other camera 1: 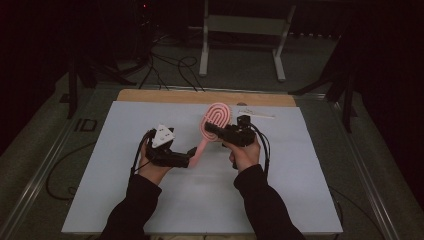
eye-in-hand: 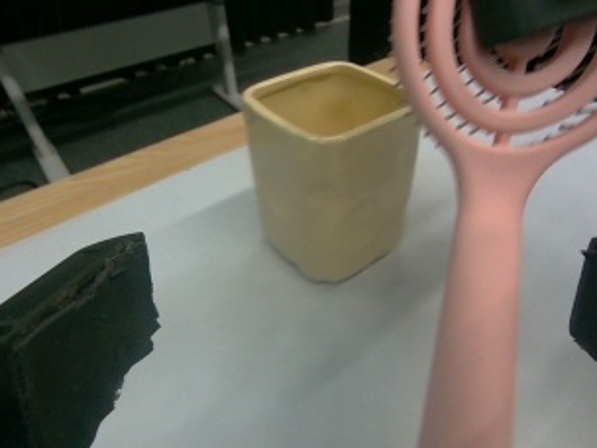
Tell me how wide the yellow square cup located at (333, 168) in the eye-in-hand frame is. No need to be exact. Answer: About 10 cm.
